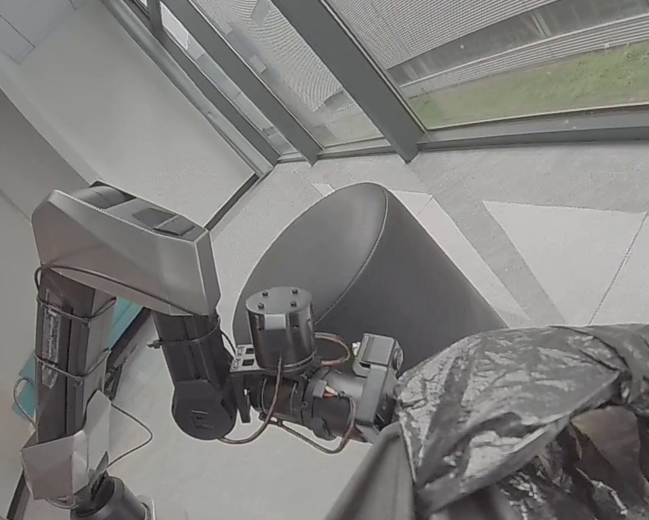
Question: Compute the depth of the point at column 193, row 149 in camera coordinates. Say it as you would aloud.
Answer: five hundred two centimetres

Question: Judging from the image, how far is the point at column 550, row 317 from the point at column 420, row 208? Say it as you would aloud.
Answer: seventy-six centimetres

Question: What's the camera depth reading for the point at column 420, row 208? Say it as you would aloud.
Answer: one hundred thirty-seven centimetres

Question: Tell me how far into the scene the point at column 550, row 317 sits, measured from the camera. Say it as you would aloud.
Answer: sixty-eight centimetres

